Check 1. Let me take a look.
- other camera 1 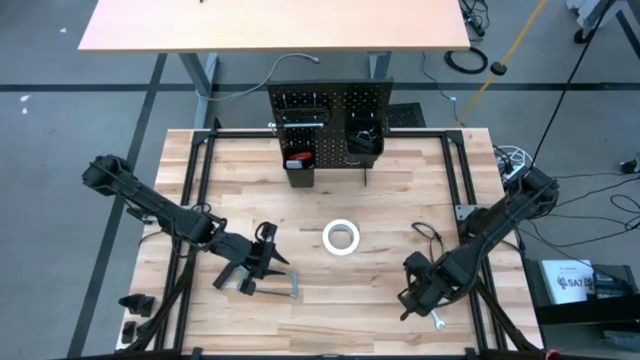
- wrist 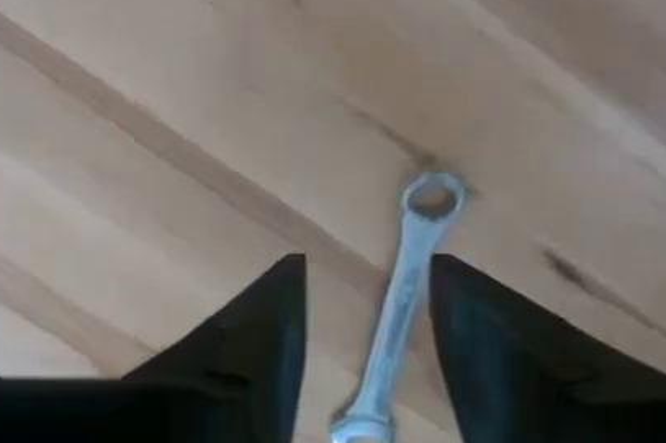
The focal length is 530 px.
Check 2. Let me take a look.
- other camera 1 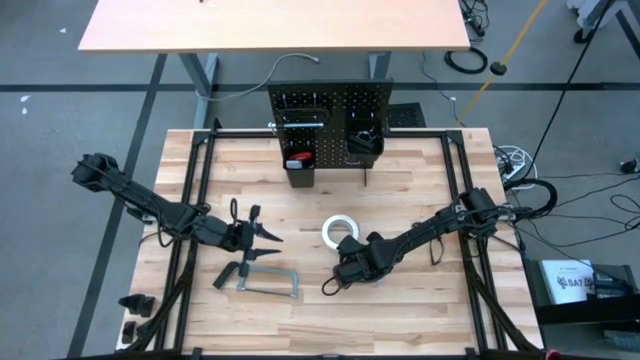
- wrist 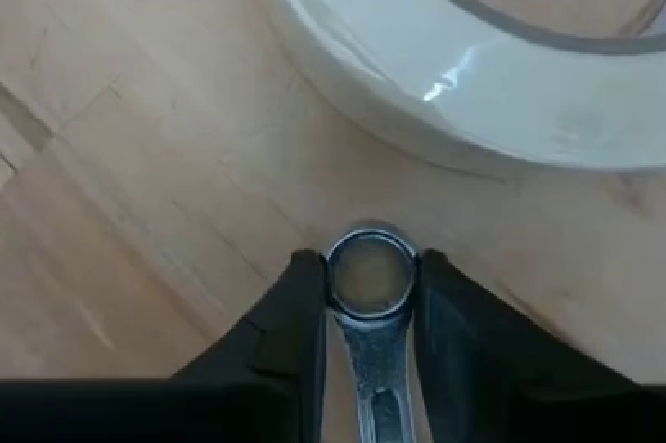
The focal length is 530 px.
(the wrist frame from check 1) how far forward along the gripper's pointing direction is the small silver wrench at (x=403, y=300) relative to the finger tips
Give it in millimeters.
63
